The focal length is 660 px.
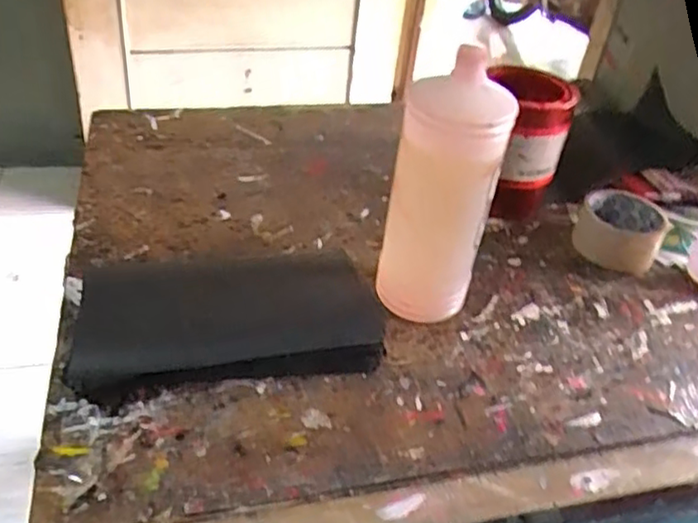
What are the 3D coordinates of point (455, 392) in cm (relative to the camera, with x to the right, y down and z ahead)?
(8.6, 10.6, 53.4)

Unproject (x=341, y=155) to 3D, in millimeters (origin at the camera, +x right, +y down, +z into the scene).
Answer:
(-10, -136, 845)

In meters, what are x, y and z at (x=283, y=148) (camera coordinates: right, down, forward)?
(-0.086, -0.147, 0.856)

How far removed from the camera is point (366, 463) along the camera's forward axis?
0.47 m

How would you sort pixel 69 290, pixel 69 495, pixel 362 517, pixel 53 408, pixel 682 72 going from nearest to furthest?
pixel 362 517 < pixel 69 495 < pixel 53 408 < pixel 69 290 < pixel 682 72

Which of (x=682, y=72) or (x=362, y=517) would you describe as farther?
(x=682, y=72)

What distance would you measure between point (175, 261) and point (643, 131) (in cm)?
64.5

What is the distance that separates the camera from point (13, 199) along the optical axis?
185.9 cm

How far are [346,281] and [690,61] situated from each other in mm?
567

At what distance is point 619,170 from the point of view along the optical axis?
0.88 metres

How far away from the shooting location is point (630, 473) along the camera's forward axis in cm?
43.7

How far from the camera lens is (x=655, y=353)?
1.966ft

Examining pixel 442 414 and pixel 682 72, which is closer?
pixel 442 414

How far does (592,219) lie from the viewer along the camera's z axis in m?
0.73

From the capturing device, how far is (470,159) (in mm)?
502

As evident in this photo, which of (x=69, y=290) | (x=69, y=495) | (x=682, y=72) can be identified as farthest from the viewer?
(x=682, y=72)

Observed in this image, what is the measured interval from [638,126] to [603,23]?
0.19m

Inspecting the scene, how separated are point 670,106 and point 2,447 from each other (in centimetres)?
120.9

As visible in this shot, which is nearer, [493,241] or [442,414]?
[442,414]

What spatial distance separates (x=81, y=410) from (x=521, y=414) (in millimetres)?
337

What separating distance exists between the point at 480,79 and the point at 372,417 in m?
0.27

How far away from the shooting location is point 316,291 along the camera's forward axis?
0.60m

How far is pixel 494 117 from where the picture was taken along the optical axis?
0.49m
